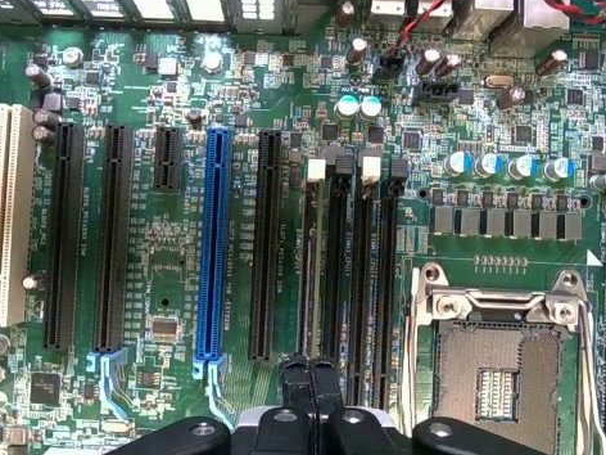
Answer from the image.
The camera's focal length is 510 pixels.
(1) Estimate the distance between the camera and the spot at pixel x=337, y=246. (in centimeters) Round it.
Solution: approximately 21 cm
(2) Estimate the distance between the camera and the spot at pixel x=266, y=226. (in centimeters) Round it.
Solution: approximately 20 cm
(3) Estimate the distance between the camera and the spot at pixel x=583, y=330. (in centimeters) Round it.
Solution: approximately 21 cm
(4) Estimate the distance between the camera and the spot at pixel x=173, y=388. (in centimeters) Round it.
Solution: approximately 20 cm
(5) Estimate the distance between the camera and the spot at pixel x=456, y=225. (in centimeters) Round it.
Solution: approximately 21 cm
